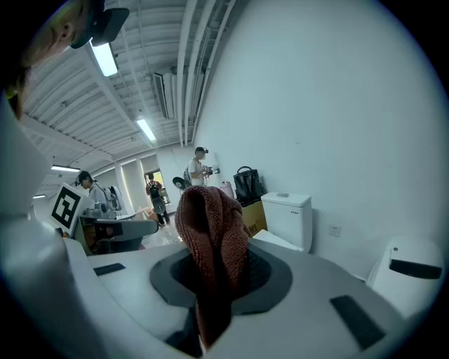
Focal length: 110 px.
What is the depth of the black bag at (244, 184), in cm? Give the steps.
Actual span ~ 23.1 cm
Edges: (236, 186), (259, 181)
Apparent span = sqrt((259 - 236)**2 + (186 - 181)**2) = 24 px
Distance = focal length * actual span / apparent span = 110 * 23.1 / 24 = 105.9 cm
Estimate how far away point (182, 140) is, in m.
3.542
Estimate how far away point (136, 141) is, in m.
2.679
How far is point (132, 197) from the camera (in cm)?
318.0
